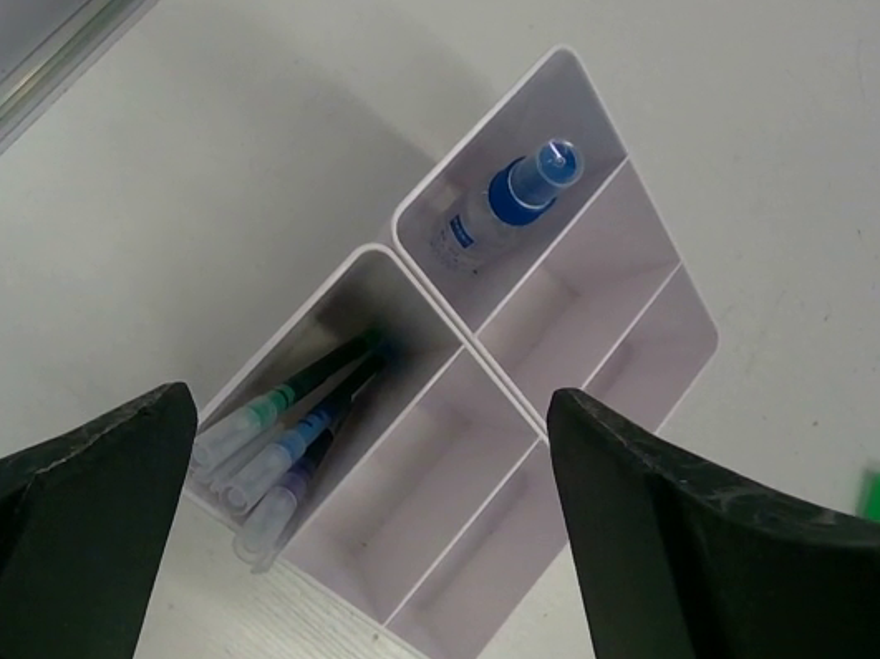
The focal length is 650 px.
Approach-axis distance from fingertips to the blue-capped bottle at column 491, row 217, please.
11.3 cm
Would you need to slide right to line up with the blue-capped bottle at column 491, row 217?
Yes
